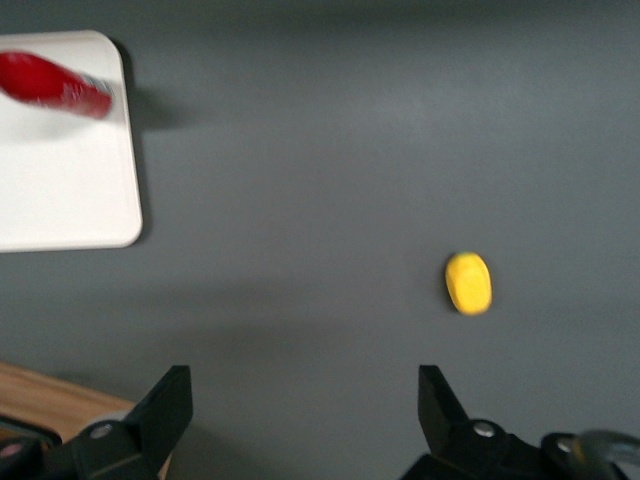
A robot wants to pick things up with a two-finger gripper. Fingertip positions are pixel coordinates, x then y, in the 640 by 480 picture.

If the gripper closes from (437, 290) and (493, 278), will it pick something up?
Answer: Yes

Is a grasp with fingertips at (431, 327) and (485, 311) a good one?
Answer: No

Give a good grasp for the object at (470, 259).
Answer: [[438, 286], [491, 275]]

